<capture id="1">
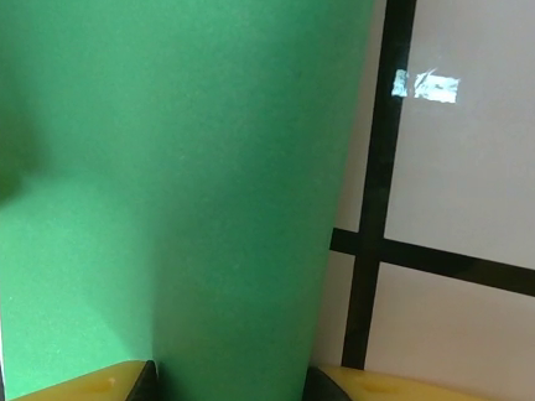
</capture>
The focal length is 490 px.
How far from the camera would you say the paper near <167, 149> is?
0.081 m
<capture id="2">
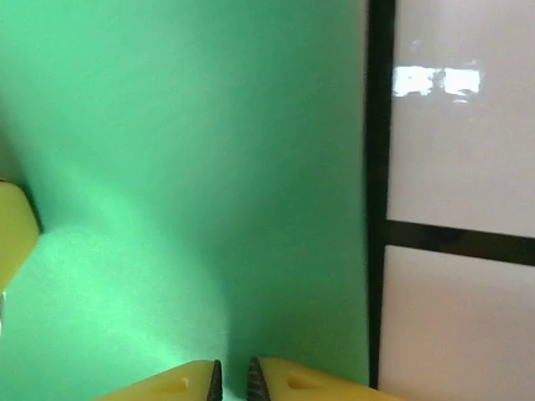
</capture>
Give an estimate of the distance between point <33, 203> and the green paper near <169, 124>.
0.047 m
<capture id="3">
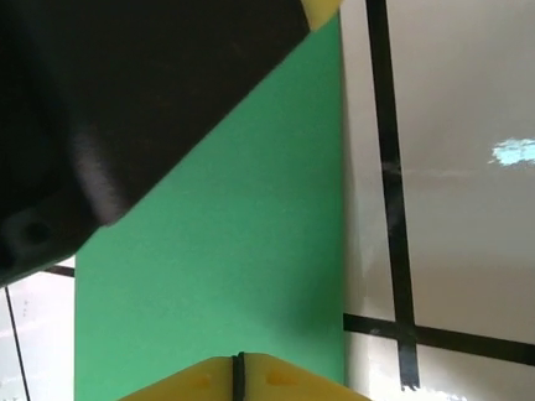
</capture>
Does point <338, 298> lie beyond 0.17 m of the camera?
No
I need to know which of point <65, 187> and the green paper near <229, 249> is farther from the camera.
The green paper near <229, 249>
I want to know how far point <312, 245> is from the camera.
0.109 m
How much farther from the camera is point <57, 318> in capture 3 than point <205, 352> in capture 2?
0.099 m
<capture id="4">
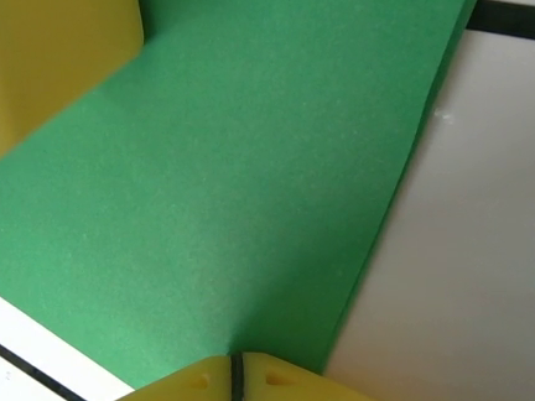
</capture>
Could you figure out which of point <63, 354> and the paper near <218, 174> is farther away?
Point <63, 354>
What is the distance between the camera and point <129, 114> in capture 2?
0.087 m
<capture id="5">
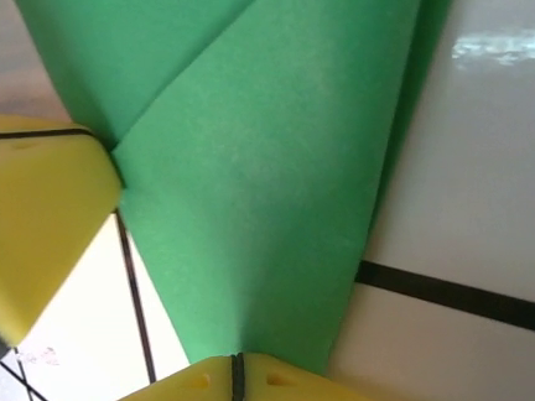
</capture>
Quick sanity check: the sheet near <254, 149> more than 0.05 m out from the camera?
Yes
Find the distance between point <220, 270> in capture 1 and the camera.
0.080 m
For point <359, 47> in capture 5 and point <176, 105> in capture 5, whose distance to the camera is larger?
Point <176, 105> in capture 5
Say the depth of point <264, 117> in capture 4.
0.081 m
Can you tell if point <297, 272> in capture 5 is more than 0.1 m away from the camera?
No
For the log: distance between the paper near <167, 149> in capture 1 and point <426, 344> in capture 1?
0.052 m
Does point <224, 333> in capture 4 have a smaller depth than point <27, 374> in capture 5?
Yes
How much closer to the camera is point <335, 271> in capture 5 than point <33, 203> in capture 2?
0.033 m
